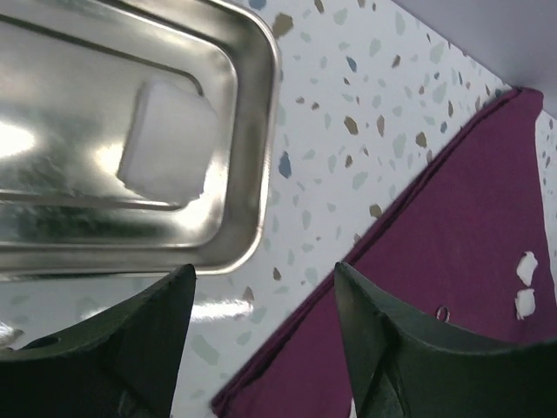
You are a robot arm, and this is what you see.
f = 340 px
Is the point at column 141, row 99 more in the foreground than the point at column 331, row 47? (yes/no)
Yes.
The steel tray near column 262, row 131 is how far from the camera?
22.1 cm.
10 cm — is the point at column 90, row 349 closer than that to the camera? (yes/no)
Yes.
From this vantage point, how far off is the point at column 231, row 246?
22.5 cm.
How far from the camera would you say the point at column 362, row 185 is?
33.7 cm.
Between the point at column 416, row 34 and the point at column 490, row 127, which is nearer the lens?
The point at column 416, row 34.
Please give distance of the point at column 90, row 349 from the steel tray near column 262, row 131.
17.6 cm.
